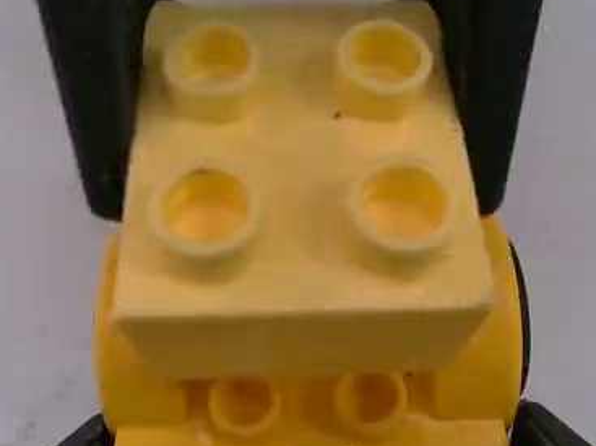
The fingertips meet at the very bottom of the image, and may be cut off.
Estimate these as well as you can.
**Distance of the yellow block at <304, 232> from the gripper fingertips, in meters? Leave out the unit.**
0.047

